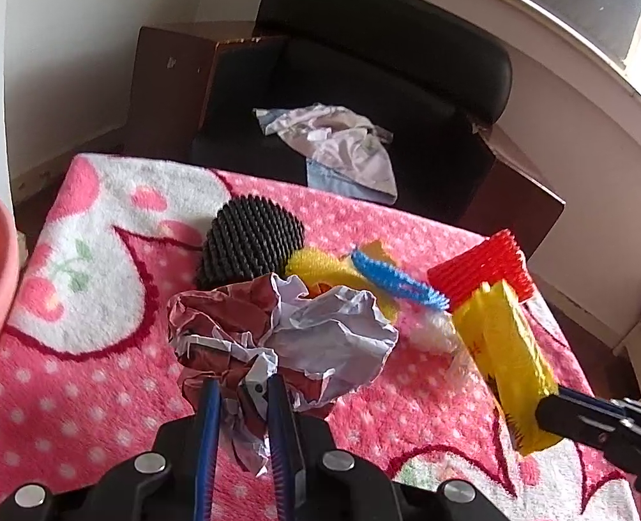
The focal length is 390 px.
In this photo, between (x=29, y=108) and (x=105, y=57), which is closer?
(x=29, y=108)

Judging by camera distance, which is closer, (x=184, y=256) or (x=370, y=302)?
(x=370, y=302)

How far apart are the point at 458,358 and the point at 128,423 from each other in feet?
0.71

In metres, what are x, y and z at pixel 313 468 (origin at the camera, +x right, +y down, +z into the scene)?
(0.000, 0.045, 0.077)

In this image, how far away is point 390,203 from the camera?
30.22 inches

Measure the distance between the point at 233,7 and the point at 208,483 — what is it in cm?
161.3

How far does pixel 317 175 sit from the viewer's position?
766 millimetres

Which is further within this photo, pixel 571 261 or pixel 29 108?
pixel 571 261

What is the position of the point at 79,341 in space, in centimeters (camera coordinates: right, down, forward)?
(-13.2, 4.4, 18.6)

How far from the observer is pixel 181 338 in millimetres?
141

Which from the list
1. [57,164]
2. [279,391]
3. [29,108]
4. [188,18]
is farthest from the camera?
[188,18]

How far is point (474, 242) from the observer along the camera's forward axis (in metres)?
0.45

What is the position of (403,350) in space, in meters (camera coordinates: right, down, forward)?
(0.063, 0.065, 0.283)

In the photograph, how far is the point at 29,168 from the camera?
89.8 cm

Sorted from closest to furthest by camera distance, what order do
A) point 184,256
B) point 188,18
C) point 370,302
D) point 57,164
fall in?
point 370,302
point 184,256
point 57,164
point 188,18

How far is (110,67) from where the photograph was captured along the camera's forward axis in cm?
104.2

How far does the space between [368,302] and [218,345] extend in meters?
0.06

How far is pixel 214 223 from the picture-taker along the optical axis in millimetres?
276

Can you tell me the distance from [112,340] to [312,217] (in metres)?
0.21

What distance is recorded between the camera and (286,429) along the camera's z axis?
0.294 ft

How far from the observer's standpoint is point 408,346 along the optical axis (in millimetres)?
287

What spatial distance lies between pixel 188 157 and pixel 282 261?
24.53 inches

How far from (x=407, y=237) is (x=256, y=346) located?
282mm
